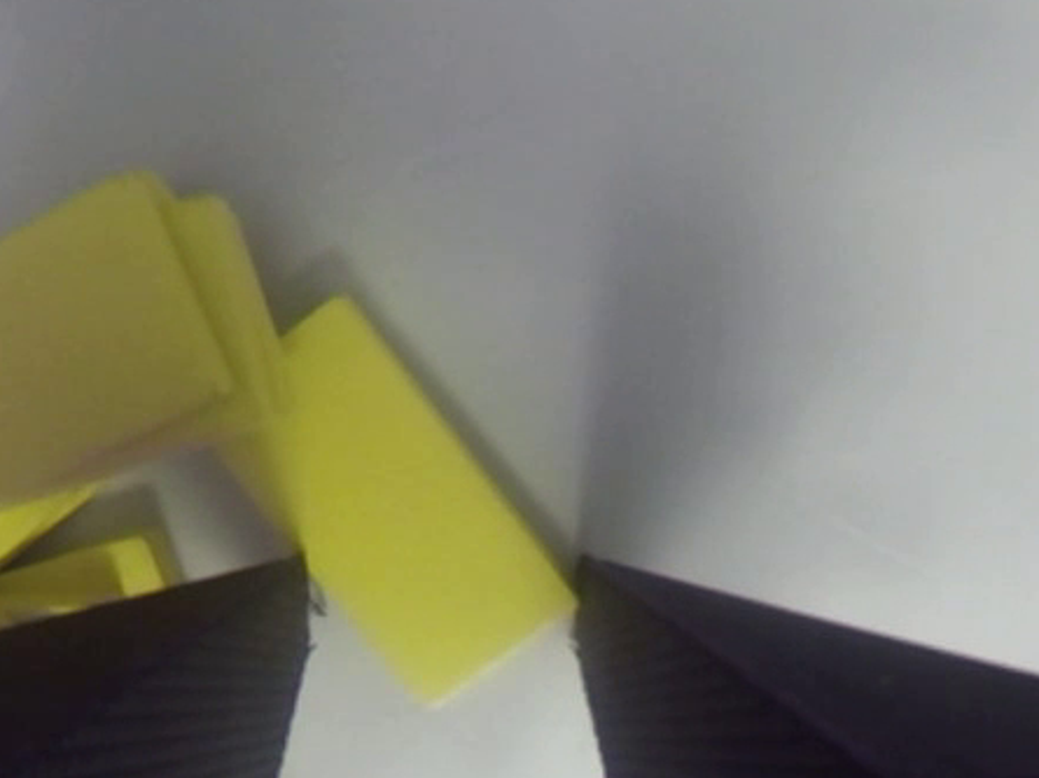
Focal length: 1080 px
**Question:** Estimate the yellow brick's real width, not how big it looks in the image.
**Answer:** about 2.2cm

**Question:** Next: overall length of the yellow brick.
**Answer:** about 4.0cm

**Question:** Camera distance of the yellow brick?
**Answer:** about 11.1cm

